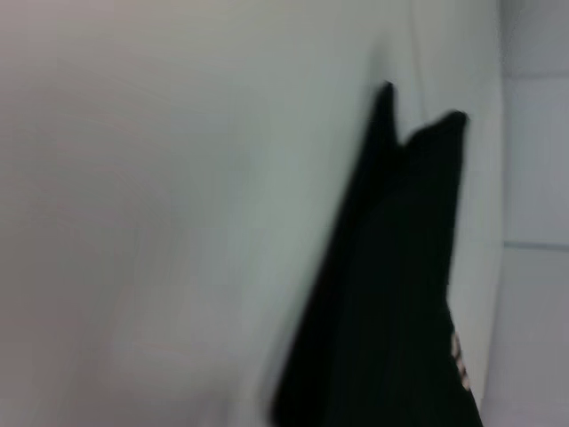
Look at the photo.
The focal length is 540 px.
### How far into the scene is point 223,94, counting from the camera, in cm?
16.8

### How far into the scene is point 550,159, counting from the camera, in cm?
109.0

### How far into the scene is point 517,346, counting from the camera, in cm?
106.4

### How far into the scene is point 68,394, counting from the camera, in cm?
11.8

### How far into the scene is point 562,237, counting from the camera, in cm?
117.2

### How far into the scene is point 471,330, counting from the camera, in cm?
78.4

